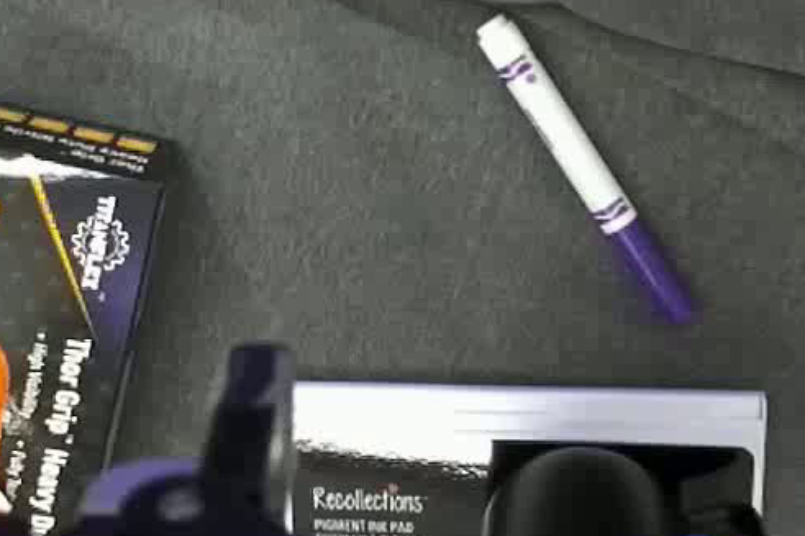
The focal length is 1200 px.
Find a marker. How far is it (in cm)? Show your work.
Position in the image: (522, 72)
Edge pixels: (489, 22), (684, 322)
Apparent span = √((684 − 489)² + (322 − 22)²) = 358 px
Physical span ≈ 13.7 cm
Depth = focal length × physical span / apparent span = 1200 × 13.7 / 358 = 45.9 cm
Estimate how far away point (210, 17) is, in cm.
47.2
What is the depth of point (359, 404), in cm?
49.6
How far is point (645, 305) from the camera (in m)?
0.473
